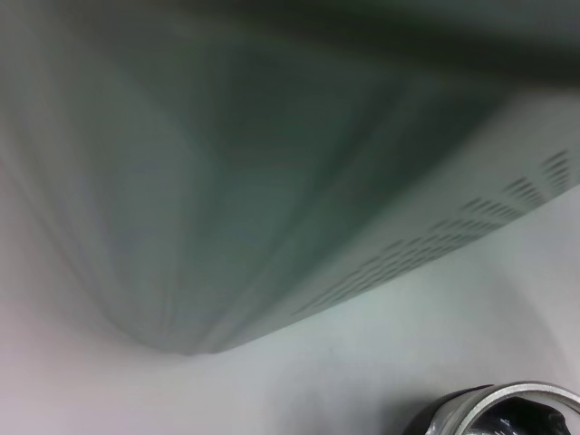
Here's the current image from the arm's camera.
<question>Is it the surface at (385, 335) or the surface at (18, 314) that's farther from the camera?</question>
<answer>surface at (385, 335)</answer>
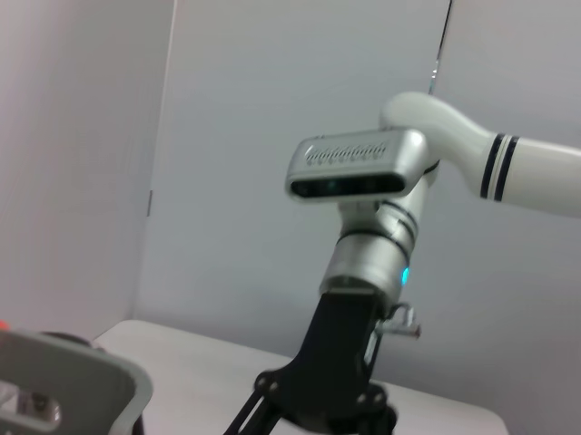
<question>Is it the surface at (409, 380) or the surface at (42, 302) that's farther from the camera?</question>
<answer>surface at (409, 380)</answer>
